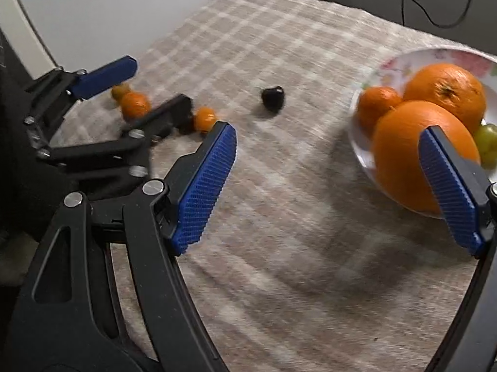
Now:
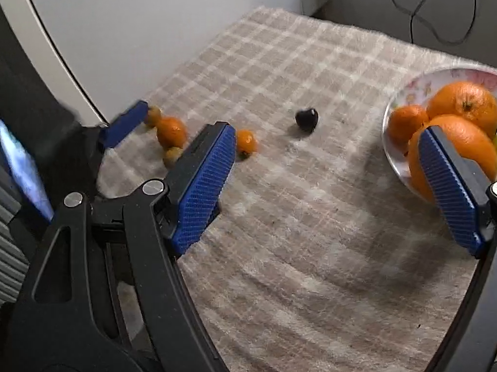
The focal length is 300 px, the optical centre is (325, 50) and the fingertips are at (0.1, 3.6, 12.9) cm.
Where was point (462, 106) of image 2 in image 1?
[441, 92]
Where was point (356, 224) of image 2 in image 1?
[314, 218]
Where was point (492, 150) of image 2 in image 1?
[472, 142]
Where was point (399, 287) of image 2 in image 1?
[356, 294]
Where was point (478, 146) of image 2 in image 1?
[456, 137]
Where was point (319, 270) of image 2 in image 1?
[270, 266]
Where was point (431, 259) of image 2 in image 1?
[395, 264]
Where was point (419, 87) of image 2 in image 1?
[397, 68]
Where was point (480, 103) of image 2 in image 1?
[463, 89]
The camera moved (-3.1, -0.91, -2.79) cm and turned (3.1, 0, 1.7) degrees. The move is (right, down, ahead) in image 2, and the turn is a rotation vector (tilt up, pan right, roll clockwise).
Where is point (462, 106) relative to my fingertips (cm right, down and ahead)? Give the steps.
In image 1: (441, 92)
Lens distortion: too large to triangulate
Depth ~ 24.1 cm
Right of the camera ~ 12.1 cm
Down from the camera ~ 5.0 cm
Offset = (right, down, depth) - fingertips = (12.1, 5.0, 24.1) - (0.1, 3.6, 12.9) = (12.0, 1.4, 11.2) cm
Is that point where the fingertips would close? no
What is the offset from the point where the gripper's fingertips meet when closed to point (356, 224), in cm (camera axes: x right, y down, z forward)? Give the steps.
In image 1: (314, 218)
Lens distortion: too large to triangulate
Depth ~ 22.7 cm
Right of the camera ~ 2.7 cm
Down from the camera ~ 15.1 cm
Offset = (right, down, depth) - fingertips = (2.7, 15.1, 22.7) - (0.1, 3.6, 12.9) = (2.6, 11.5, 9.8) cm
Is that point where the fingertips would close? no
